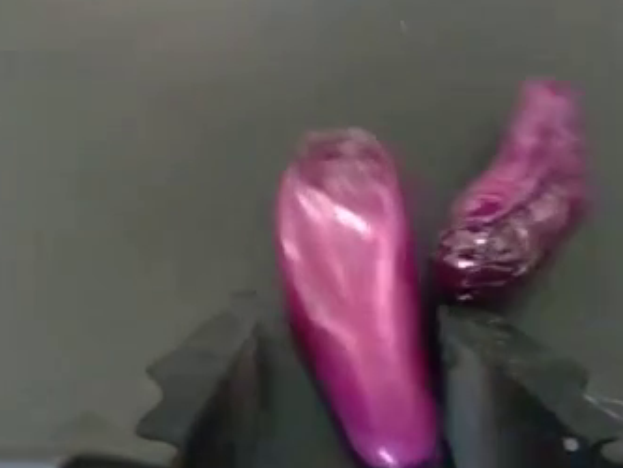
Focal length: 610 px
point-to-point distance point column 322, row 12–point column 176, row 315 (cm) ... 8
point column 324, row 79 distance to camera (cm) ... 14
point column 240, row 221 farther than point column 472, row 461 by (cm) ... 3
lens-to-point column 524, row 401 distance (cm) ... 7
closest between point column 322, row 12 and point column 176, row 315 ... point column 176, row 315
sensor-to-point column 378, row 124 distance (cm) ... 13
